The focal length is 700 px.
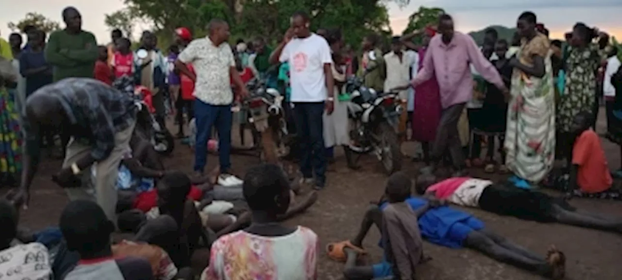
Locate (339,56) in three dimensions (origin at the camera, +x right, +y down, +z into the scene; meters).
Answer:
(0.32, -0.94, 7.86)

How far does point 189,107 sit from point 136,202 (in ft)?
16.2

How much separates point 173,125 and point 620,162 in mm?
7616

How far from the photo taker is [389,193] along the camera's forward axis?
441 cm

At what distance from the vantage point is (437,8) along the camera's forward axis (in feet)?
57.6

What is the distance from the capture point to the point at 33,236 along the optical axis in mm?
4171

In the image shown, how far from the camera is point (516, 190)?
6.01 metres

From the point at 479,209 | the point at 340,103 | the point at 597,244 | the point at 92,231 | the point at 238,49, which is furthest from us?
the point at 238,49

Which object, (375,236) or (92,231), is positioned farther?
(375,236)

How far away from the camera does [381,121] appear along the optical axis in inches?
305

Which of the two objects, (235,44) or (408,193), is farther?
(235,44)

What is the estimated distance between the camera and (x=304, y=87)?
684 centimetres

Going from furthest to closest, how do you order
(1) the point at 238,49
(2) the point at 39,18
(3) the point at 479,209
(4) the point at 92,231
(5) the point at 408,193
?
(2) the point at 39,18
(1) the point at 238,49
(3) the point at 479,209
(5) the point at 408,193
(4) the point at 92,231

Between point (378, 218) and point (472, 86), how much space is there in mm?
3211

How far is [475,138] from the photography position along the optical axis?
26.7 ft

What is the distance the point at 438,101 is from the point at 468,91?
458mm

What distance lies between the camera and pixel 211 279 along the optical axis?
267 centimetres

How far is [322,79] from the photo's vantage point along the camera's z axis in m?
6.88

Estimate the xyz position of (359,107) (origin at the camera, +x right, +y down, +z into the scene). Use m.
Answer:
(0.54, -0.37, 7.96)

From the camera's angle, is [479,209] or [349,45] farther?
[349,45]

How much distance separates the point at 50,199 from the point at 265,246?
16.0 ft

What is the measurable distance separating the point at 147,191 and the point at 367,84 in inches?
198

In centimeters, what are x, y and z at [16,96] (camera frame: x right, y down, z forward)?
(-319, -47, 765)
